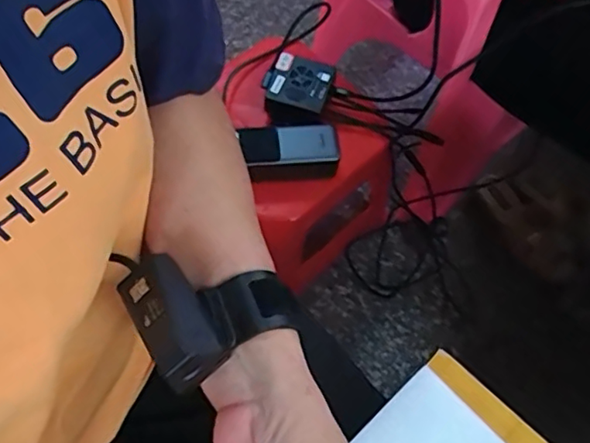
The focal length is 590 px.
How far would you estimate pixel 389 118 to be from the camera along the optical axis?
0.88m

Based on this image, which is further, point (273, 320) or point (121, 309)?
point (121, 309)

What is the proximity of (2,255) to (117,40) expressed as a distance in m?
0.11

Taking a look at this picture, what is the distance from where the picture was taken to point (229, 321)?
32.7 cm

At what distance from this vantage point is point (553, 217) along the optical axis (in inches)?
45.57

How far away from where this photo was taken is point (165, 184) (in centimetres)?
36.6

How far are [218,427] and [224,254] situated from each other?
0.10 metres

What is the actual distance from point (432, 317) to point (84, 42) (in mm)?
913

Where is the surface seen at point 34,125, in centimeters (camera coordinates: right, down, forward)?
(-10.9, -4.0, 24.4)

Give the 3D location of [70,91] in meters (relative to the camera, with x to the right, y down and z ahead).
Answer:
(-0.100, -0.058, 0.260)

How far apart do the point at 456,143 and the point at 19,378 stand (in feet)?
2.75

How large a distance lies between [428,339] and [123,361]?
73.0 centimetres

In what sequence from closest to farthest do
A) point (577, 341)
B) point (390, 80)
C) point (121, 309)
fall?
point (121, 309), point (577, 341), point (390, 80)

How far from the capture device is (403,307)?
1.07 m

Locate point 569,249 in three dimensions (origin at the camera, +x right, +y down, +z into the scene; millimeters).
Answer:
(531, 55, 1133)

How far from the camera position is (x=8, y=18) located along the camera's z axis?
228mm

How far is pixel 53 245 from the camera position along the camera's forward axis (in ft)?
0.92

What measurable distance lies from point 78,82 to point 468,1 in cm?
55.7

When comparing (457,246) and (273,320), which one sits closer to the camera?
(273,320)

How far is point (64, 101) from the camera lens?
0.26 meters

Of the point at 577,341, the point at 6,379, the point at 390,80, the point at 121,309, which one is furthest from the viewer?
the point at 390,80

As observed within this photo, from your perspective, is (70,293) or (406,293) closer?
(70,293)

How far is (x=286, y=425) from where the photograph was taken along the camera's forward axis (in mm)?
296
